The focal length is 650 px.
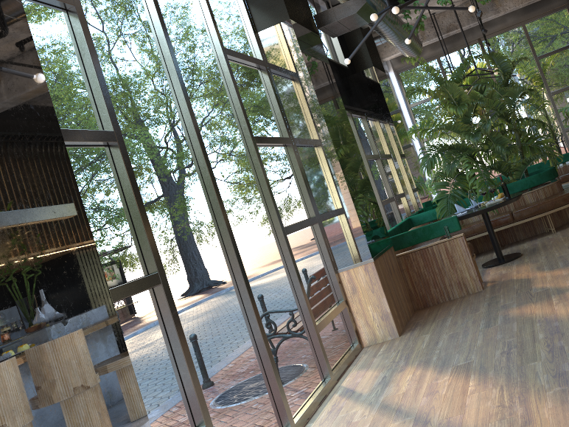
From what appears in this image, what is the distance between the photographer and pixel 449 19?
1284 cm

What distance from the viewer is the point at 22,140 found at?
246cm

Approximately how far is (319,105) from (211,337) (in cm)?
298

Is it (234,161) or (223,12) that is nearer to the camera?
(234,161)

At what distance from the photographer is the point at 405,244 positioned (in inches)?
285

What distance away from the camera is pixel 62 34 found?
3643mm

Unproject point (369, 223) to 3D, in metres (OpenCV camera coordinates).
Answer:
(0.87, 0.10, 6.68)

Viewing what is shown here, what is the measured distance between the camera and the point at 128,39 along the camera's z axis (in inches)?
168

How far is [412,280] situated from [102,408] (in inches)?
205

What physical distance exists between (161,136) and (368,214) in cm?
299

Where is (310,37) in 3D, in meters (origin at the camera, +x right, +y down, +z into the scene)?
(0.27, -1.90, 6.92)

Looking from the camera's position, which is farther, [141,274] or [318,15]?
[318,15]

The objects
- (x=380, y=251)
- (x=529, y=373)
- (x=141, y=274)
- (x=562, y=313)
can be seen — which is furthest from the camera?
(x=380, y=251)

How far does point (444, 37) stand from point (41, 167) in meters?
12.0

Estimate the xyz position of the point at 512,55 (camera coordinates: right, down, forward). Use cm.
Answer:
(485, -334, 1330)

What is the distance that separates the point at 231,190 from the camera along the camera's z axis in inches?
197

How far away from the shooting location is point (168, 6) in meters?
4.97

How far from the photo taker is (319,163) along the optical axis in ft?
21.1

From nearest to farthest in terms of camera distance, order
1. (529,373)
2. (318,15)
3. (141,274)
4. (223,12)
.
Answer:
(141,274)
(529,373)
(223,12)
(318,15)

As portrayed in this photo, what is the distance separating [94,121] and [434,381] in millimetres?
2813

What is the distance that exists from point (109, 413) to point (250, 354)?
2082mm

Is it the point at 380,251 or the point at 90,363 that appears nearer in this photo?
the point at 90,363

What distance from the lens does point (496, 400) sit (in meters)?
3.83
